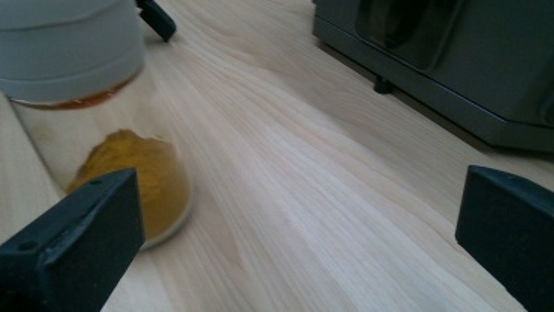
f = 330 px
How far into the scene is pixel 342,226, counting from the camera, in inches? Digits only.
7.1
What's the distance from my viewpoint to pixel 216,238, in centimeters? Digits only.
17.7
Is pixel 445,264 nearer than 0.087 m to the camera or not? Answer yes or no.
No.
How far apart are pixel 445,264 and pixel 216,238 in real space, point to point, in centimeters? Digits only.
11.6
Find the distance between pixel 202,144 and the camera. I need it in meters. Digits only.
0.232
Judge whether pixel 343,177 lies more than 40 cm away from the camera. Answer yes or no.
No.
